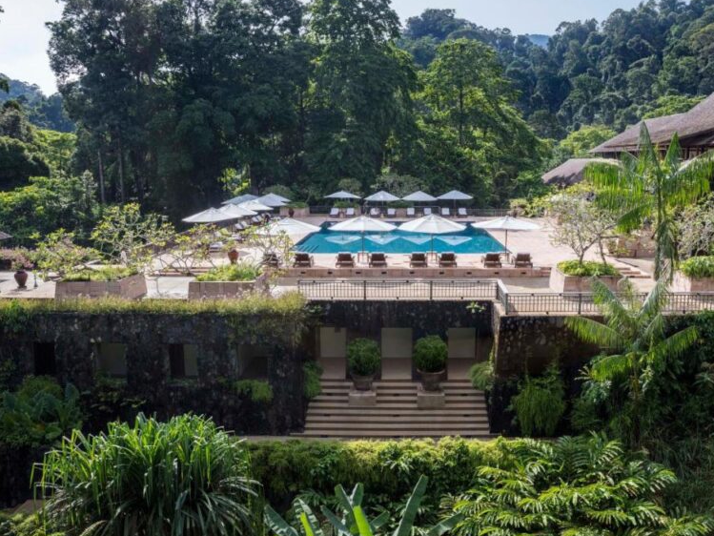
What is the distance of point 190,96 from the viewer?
44640 millimetres

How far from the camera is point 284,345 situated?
1870cm

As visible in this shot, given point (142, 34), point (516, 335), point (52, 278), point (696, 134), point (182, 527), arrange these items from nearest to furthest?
point (182, 527), point (516, 335), point (52, 278), point (696, 134), point (142, 34)

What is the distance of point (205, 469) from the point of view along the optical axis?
11.4m

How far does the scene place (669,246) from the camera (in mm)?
17684

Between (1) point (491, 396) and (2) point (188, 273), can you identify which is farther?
(2) point (188, 273)

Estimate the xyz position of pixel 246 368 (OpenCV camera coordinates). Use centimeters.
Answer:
(-342, 313, 2050)

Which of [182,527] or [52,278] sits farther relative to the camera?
[52,278]

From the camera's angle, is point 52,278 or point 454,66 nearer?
point 52,278

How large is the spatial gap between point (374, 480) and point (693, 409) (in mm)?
8572

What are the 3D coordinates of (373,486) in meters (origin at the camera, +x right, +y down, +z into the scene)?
(0.39, 5.07, 15.12)

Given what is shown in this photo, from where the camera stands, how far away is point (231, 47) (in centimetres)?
4379

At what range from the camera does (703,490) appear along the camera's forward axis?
14607 mm

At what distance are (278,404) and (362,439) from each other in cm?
265

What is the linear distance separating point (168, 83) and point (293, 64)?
8.78 metres

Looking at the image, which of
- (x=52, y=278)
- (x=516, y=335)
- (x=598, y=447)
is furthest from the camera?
(x=52, y=278)

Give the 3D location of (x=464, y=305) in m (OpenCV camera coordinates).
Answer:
(3.31, 1.15, 19.70)

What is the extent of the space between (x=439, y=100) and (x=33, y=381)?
39698mm

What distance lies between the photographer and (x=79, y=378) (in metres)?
19.4

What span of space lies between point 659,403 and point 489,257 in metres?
9.67

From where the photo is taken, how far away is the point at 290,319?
18453 millimetres

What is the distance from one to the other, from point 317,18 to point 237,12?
5683 millimetres

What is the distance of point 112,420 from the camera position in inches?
747
